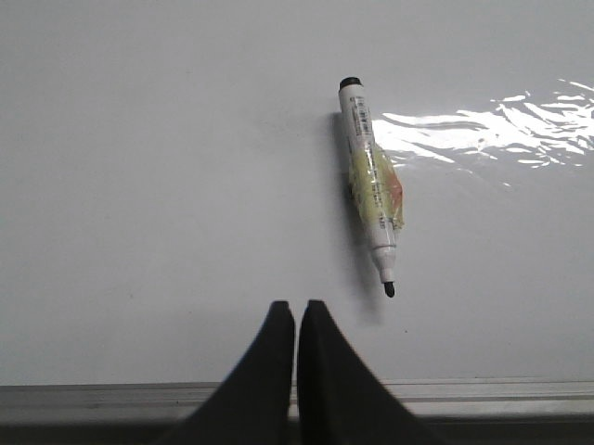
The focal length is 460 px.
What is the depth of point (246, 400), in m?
0.071
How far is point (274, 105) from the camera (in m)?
0.294
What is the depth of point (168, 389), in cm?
23.8
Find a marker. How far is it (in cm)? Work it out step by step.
Location: (376, 187)
Edge pixels: (352, 192), (398, 178)
Size in pixels = √((398 - 352)² + (192 - 178)²) = 48 px
Physical size ≈ 2.6 cm
Distance = focal length · physical size / size in pixels = 460 · 2.6 / 48 = 24.9 cm
